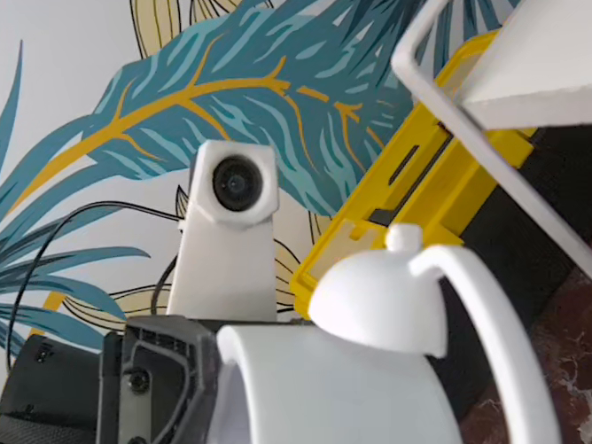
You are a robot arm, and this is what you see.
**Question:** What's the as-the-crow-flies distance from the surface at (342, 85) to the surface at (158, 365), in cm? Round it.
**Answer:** 55 cm

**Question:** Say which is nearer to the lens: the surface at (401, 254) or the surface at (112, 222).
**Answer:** the surface at (401, 254)

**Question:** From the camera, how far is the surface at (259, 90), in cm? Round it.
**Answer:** 68 cm

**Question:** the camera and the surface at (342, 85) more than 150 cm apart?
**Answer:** no

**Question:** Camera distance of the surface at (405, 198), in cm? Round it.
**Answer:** 57 cm

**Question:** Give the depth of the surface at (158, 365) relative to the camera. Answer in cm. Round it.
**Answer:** 20 cm

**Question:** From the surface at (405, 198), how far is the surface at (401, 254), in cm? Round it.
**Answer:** 44 cm

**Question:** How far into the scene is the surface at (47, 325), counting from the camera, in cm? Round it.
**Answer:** 64 cm

